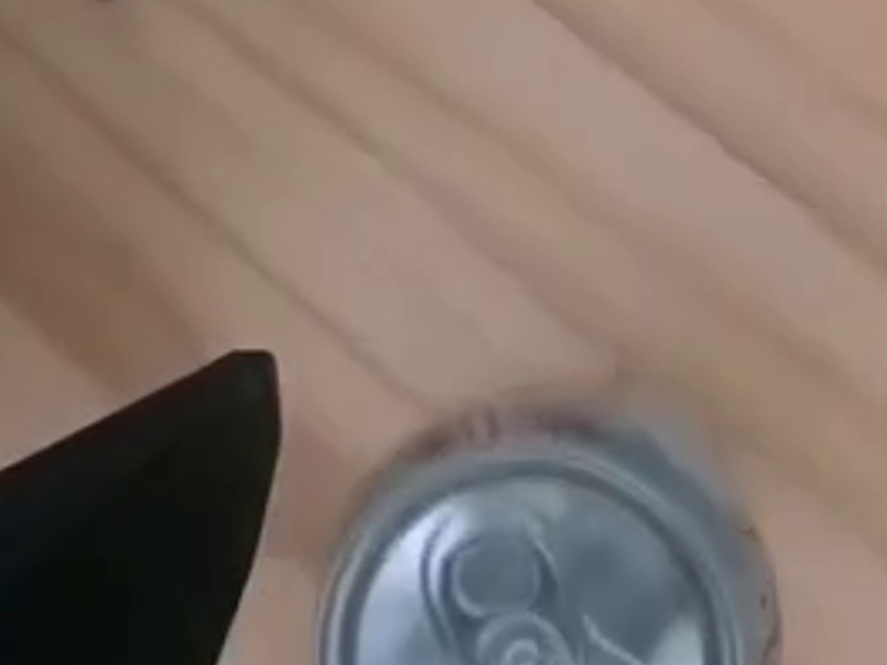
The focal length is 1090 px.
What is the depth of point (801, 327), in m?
0.257
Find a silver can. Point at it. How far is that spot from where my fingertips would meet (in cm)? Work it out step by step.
Where the fingertips would meet: at (654, 384), depth ≈ 10.9 cm
Silver can: at (542, 619), depth ≈ 23.9 cm
Ahead = object depth - fingertip depth = 23.9 - 10.9 = 13.0 cm
Right of the fingertips ≈ -1.2 cm
Down from the fingertips ≈ 7.4 cm
Straight-line distance = √(ahead² + right² + down²) = √(13.0² + (-1.2)² + 7.4²) = 15.0 cm
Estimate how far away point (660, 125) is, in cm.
26.7
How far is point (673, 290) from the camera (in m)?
0.261
